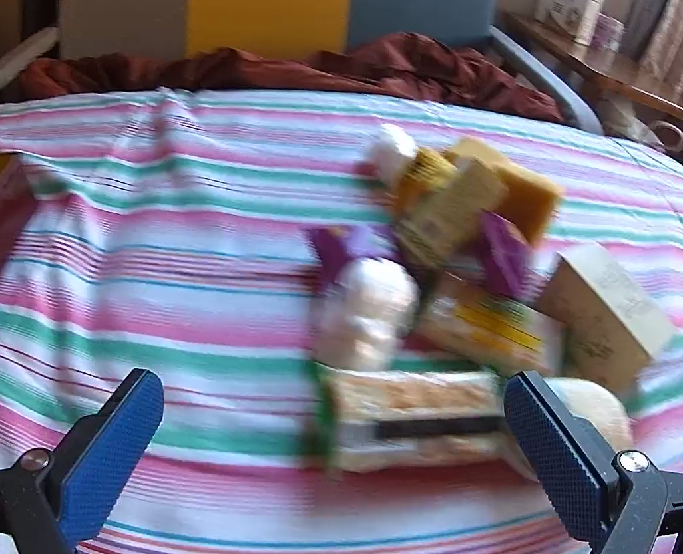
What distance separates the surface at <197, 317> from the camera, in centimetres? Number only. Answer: 23.1
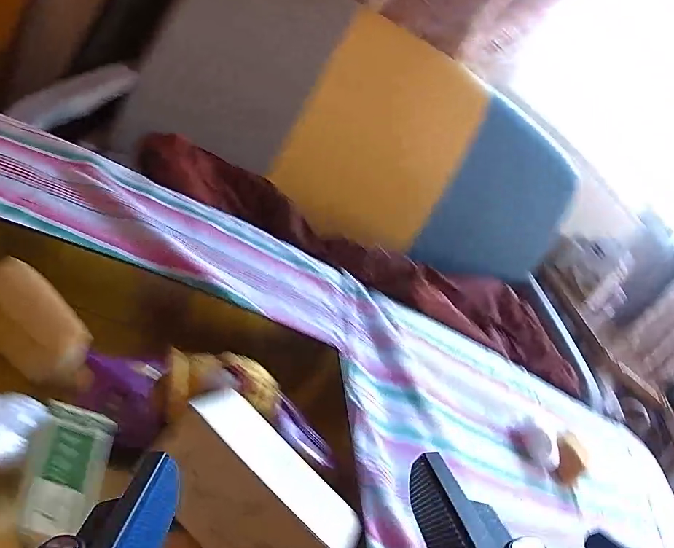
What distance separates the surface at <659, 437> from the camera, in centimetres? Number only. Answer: 164.6
